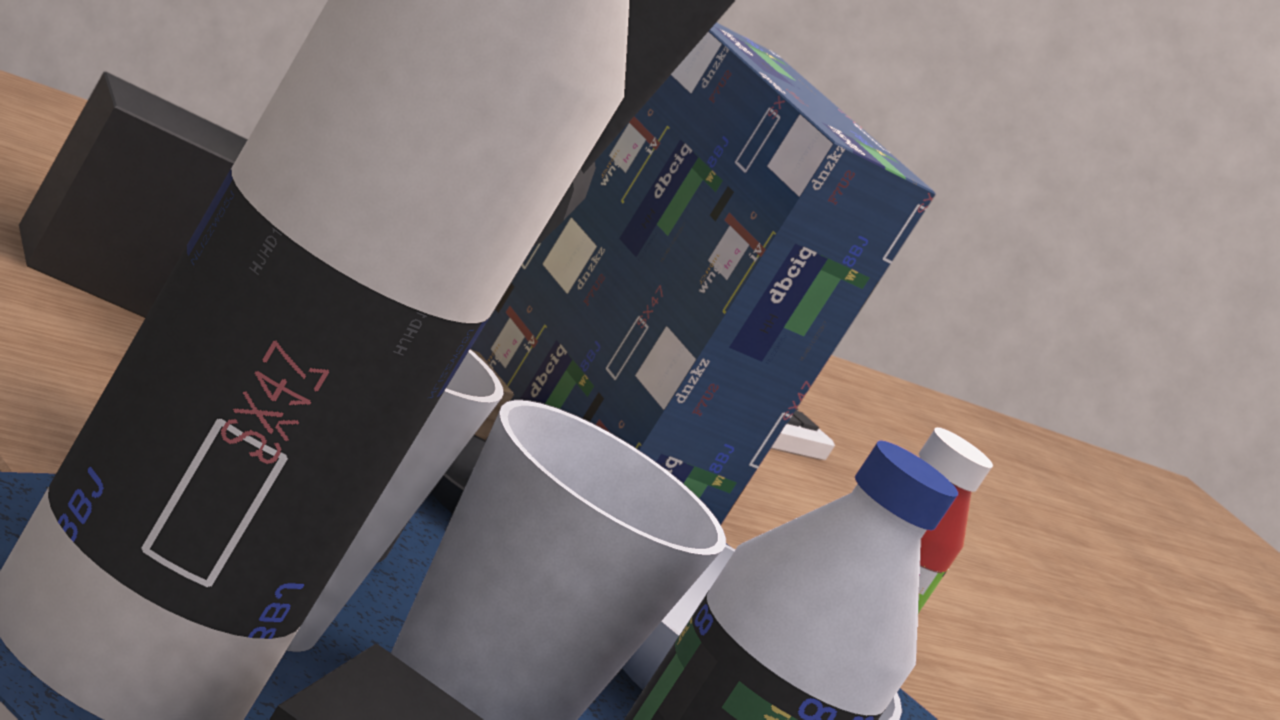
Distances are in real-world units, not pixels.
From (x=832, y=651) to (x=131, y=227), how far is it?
417 mm

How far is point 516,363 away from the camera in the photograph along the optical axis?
47.69 inches

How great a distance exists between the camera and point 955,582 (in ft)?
4.801

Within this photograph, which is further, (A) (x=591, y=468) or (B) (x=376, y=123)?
(A) (x=591, y=468)

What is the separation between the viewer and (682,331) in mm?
1121

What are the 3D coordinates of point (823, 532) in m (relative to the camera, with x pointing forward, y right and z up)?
(0.820, 0.057, -0.054)

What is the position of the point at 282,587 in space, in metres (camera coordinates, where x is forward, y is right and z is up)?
(0.782, -0.106, -0.067)

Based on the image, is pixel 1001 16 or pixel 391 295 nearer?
pixel 391 295

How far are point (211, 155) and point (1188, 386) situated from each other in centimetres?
255.9

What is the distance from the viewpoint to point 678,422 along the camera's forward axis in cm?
111.9

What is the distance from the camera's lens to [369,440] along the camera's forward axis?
76.9 cm

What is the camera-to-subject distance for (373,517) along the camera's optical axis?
2.870 ft

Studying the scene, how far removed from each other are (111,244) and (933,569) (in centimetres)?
37.8

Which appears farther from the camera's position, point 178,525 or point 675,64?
point 675,64

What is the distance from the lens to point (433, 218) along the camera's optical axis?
0.741m

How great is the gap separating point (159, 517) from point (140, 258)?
1.155 feet

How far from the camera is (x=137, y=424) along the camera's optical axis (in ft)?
2.518
